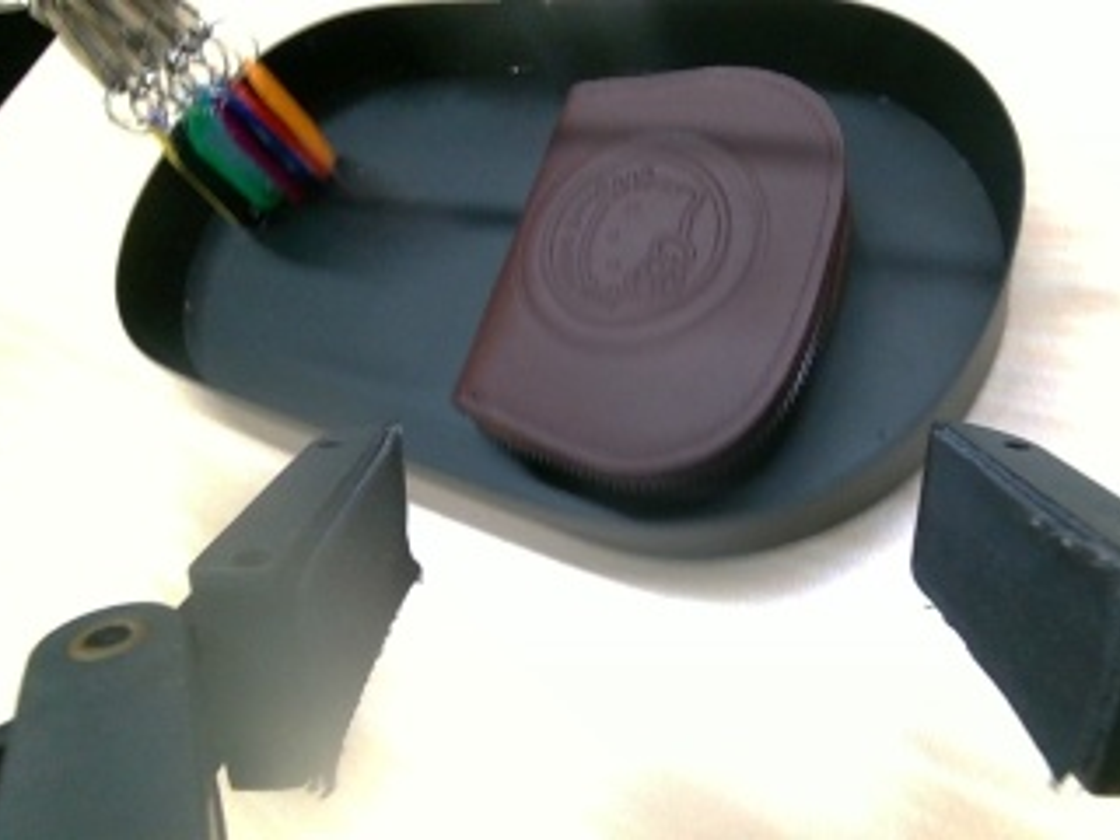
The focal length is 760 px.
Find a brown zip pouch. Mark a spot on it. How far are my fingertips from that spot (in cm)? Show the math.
Where the fingertips would meet: at (654, 463), depth: about 11.2 cm
Brown zip pouch: at (670, 285), depth: about 17.9 cm
Forward = object depth - fingertip depth = 17.9 - 11.2 = 6.7 cm
Right of the fingertips: about 0.9 cm
Down from the fingertips: about -3.8 cm
Total distance = sqrt(forward^2 + right^2 + down^2) = sqrt(6.7^2 + 0.9^2 + (-3.8)^2) = 7.8 cm
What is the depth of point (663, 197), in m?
0.187
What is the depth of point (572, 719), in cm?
17.5
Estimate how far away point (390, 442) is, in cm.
9.5
